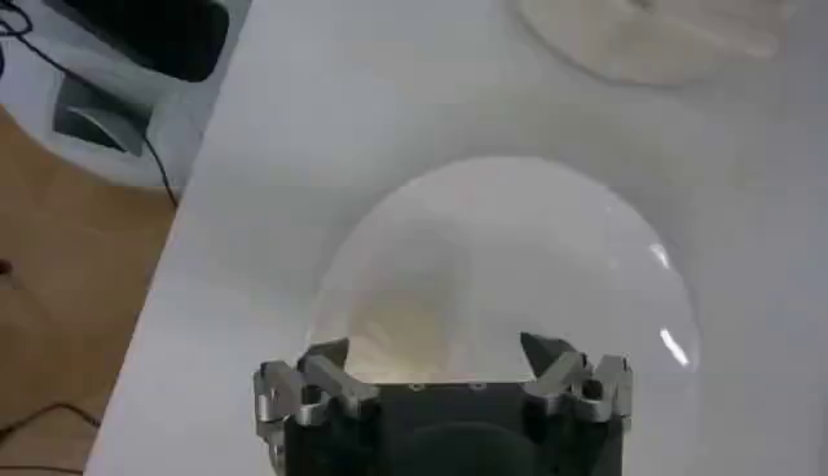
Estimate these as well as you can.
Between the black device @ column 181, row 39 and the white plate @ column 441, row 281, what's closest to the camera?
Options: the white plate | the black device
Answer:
the white plate
